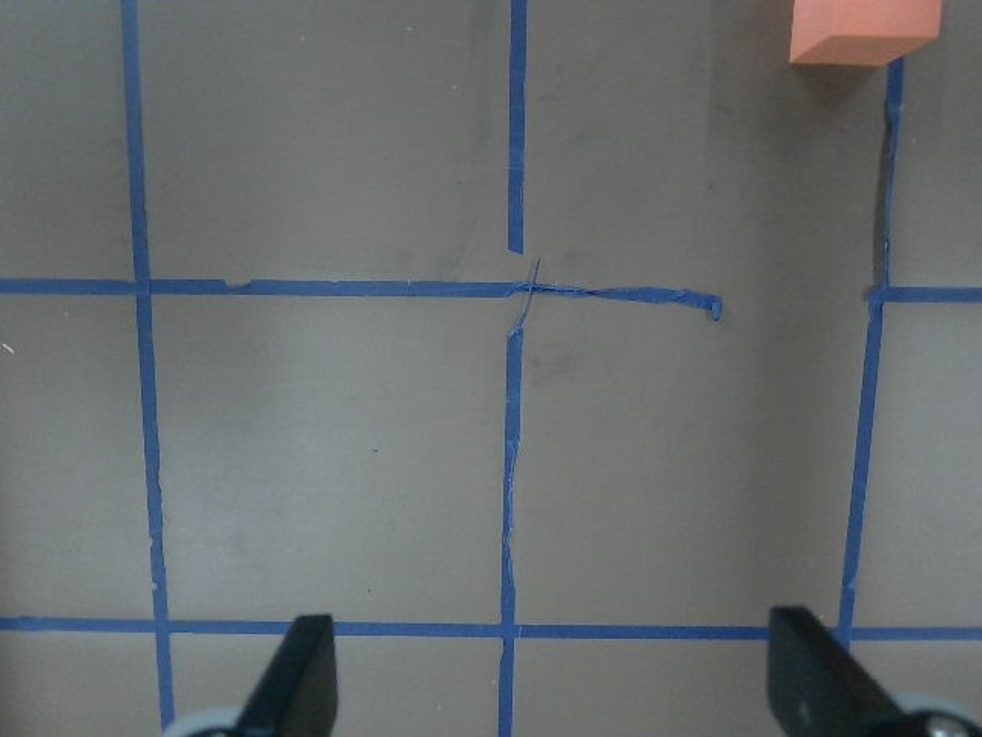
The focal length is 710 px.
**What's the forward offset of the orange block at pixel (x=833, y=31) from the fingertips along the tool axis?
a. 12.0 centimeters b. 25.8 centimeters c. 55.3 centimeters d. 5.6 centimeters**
b.

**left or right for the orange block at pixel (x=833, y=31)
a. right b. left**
a.

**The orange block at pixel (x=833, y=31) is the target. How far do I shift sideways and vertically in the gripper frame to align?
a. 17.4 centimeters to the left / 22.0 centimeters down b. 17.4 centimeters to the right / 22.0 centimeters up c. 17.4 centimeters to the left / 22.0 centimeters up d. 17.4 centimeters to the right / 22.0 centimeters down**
b.

